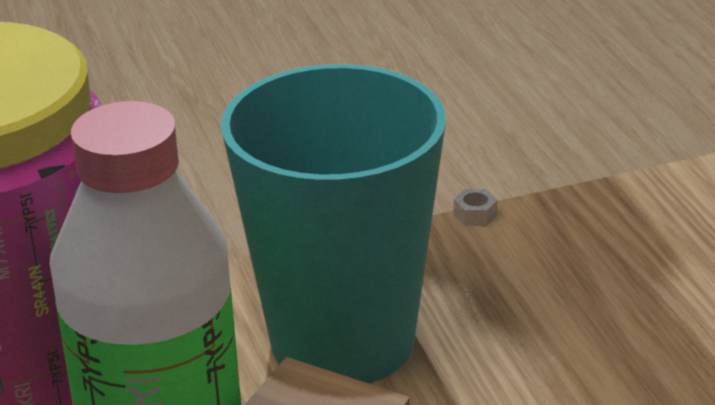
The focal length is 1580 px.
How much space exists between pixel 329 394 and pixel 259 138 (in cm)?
11.2

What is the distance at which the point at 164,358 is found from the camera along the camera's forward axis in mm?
474

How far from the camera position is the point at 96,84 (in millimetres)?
2152

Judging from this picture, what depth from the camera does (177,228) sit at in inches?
18.29

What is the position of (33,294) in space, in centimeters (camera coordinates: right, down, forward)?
(-10.7, 3.0, 52.2)

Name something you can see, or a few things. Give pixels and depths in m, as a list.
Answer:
- nut [475, 207]: 0.665 m

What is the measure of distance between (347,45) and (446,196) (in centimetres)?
40.5

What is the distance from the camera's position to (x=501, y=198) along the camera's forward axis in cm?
189.3

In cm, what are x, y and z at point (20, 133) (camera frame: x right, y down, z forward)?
(-10.5, -2.1, 49.5)

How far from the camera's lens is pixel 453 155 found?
1.977 meters

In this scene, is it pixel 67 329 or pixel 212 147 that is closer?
pixel 67 329

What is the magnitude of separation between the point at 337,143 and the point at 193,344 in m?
0.141

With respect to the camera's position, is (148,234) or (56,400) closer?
(148,234)

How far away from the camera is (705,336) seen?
0.603m

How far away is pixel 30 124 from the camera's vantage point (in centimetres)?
49.6

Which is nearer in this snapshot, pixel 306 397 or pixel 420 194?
pixel 306 397

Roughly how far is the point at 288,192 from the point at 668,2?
1.869 m

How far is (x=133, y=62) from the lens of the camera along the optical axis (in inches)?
86.65
